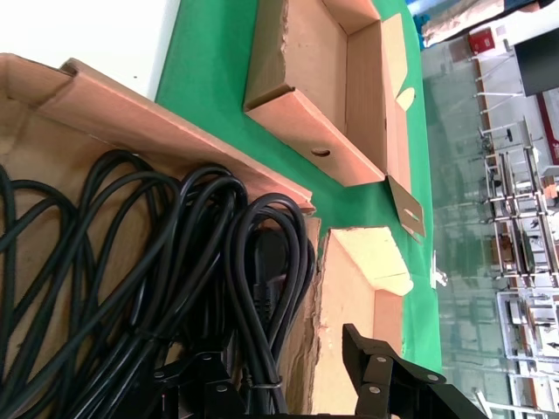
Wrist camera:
How far is pixel 286,166 from where the picture was taken (metres)? Reply in plain English.
Answer: Roughly 0.323 metres from the viewpoint.
Range to pixel 431,322 (metres)? Reply in plain English.
Answer: Depth: 0.526 metres.
I need to know if pixel 270,119 is closer than 0.1 metres to the camera.
Answer: No.
Depth of pixel 59,224 from the viewer (metres)? Reply in plain English.
Answer: 0.169 metres.
How far into the scene is pixel 469,405, counting from the camera (metres)? Reply in plain English.
Answer: It's 0.096 metres away.
What's the spatial distance between pixel 59,224 and pixel 286,166 (metres)? Reply in plain English.
Answer: Somewhere around 0.199 metres.
What's the extra depth of pixel 250,250 beyond pixel 120,332 (metres)? Reply in plain English.
Answer: Around 0.043 metres, I think.
